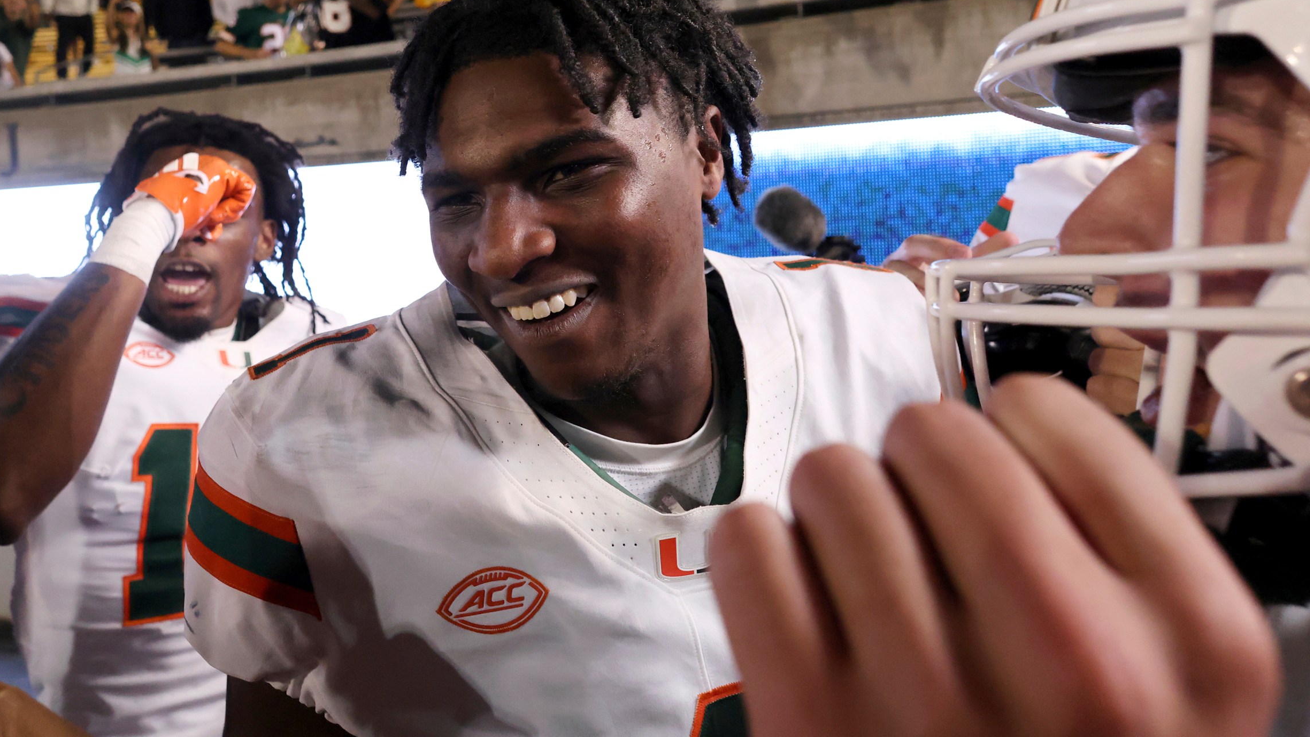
Find the distance between the white football jersey at (504, 524) and the camera.
A) 1282 mm
B) 684 mm
B

Where along the depth axis is the white wristband at (139, 237), counting from the camera?
A) 528 mm
B) 268 mm
C) 1041 mm
D) 136 mm
C

At what distance from the camera does point (1013, 571) appear?
A) 182 mm
B) 1424 mm
C) 362 mm
D) 717 mm
C

How far off is point (1251, 344) from the white football jersey at (504, 524)?
A) 613 mm
B) 418 mm
B

From where the camera is, is point (1140, 495) the more distant one compared to point (1251, 344)?
A) No
B) Yes
A

So how far away from us is point (274, 478) in this picture?
A) 698 mm
B) 339 mm
A

